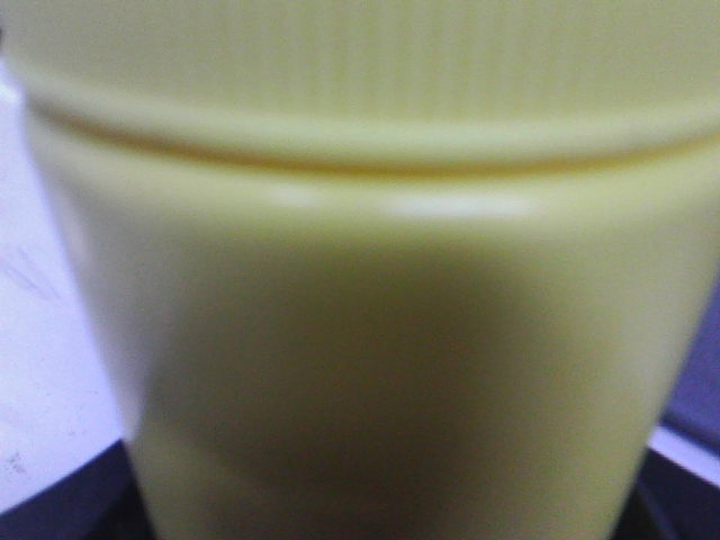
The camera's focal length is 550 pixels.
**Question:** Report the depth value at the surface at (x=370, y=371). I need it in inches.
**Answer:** 2.5 in

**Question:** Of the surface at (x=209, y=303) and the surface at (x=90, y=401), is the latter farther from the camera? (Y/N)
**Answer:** Y

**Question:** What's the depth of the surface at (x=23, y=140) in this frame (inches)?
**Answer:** 10.7 in

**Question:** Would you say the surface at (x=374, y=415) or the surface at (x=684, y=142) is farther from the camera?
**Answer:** the surface at (x=684, y=142)

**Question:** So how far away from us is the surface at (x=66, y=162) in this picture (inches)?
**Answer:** 5.4 in

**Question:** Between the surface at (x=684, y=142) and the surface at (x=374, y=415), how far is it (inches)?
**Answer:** 6.6 in

